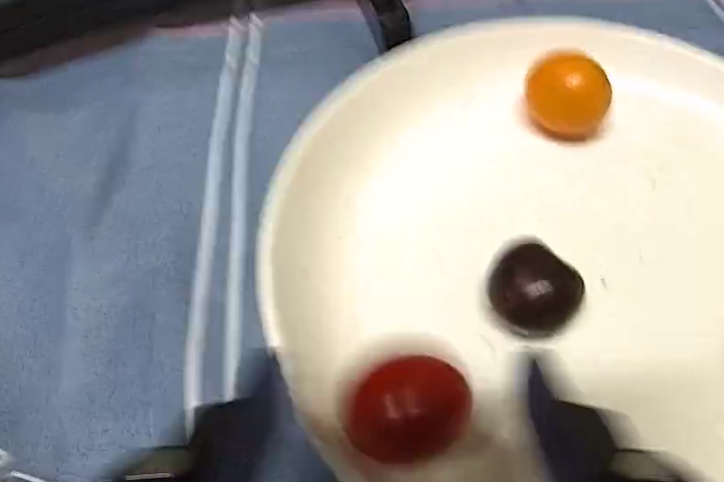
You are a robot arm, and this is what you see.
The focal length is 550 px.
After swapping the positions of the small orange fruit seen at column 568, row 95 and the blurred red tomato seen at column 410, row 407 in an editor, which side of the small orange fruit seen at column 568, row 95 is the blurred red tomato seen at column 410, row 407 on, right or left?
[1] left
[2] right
2
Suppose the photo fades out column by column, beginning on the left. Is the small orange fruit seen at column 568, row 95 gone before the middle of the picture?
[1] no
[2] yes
1
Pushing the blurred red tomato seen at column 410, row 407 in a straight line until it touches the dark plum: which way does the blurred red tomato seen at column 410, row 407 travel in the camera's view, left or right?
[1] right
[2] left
1
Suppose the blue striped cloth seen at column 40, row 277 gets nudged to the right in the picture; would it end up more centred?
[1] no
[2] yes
2
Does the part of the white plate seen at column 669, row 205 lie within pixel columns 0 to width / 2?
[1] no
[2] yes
1
